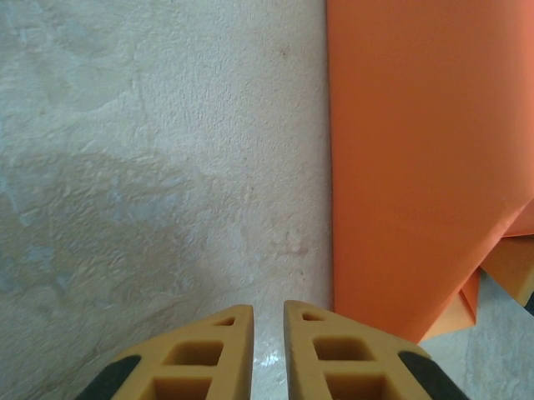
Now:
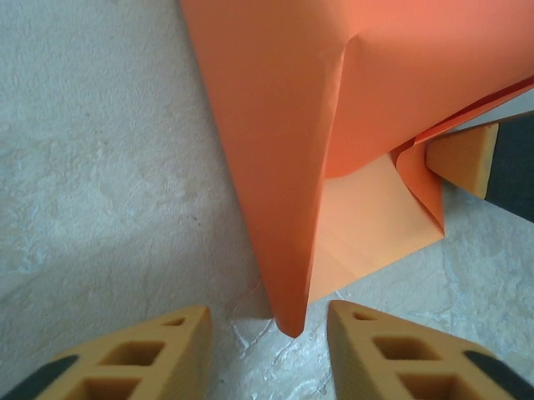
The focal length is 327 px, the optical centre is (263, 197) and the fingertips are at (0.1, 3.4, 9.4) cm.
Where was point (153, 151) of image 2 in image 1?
[285, 204]
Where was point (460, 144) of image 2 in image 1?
[515, 253]
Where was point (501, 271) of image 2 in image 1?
[506, 370]
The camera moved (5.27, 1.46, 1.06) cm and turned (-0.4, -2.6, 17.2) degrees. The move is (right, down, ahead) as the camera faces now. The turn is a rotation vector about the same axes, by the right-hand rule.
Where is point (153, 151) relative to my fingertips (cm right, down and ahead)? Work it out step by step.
In image 1: (285, 204)
Lens distortion: small
Corrected for the turn = (285, 204) rotated by (0.4, 2.6, -17.2) degrees = (300, 193)
Disparity in x = 300 - 153 = 147 px
Pixels from centre = 300 - 263 = 37 px
Depth = (focal length * move right - pixels from centre * move ahead) / disparity = (327 * 5.27 - 37 * 1.06) / 147 = (1723.29 - 39.22) / 147 = 1684.07 / 147 = 11.5 cm
Right of the camera = (x - centre x) * depth / focal length = (153 - 263) * 11.5 / 327 = -3.9 cm
Down from the camera = (y - centre y) * depth / focal length = (151 - 197) * 11.5 / 327 = -1.6 cm
Offset = (right, down, depth) - fingertips = (-3.9, -1.6, 11.5) - (0.1, 3.4, 9.4) = (-4.0, -5.0, 2.1) cm
Would closing now pinch that exact spot? no
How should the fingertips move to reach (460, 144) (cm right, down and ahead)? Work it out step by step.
In image 1: (515, 253)
Lens distortion: small
Corrected for the turn = (515, 253) rotated by (0.4, 2.6, -17.2) degrees = (545, 171)
Disparity in x = 545 - 460 = 85 px
Pixels from centre = 545 - 263 = 282 px
Depth = (focal length * move right - pixels from centre * move ahead) / disparity = (327 * 5.27 - 282 * 1.06) / 85 = (1723.29 - 298.92) / 85 = 1424.37 / 85 = 16.8 cm
Right of the camera: about 10.3 cm
Down from the camera: about -2.8 cm
Offset = (right, down, depth) - fingertips = (10.3, -2.8, 16.8) - (0.1, 3.4, 9.4) = (10.2, -6.2, 7.4) cm
Would closing now pinch that exact spot? no
